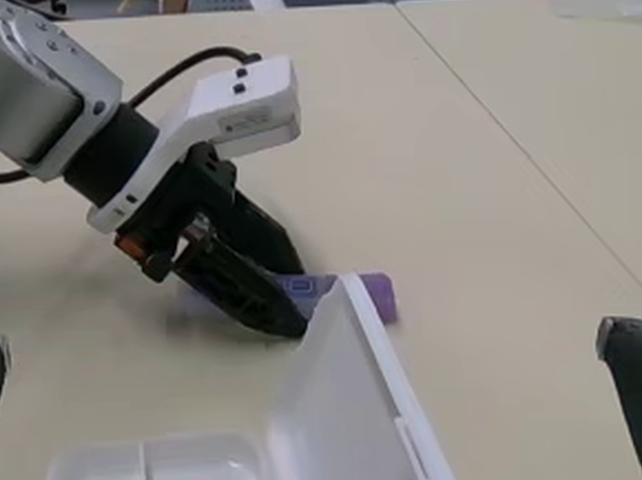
Q: In the actual world, the surface at (634, 355) is how far from the surface at (454, 56)? In cm, please.
A: 66.5 cm
Q: How do the surface at (572, 191) and the surface at (209, 133) compare, which is closer to the camera?
A: the surface at (209, 133)
Q: In terms of distance from the camera, does the surface at (634, 355) exceed the surface at (454, 56)?
A: nope
Q: Which is further off, the surface at (359, 317) or the surface at (293, 270)?
A: the surface at (293, 270)
